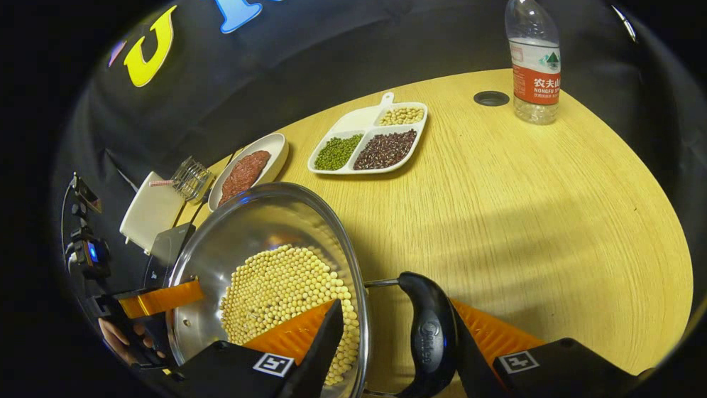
the surface at [301, 347] depth estimate (cm): 8.2
distance from camera to the surface at [533, 301] (cm): 10.3
the surface at [380, 74] camera distance (cm): 41.5
the surface at [274, 310] z-depth (cm): 19.2
the surface at [302, 157] depth from viewpoint (cm): 38.4
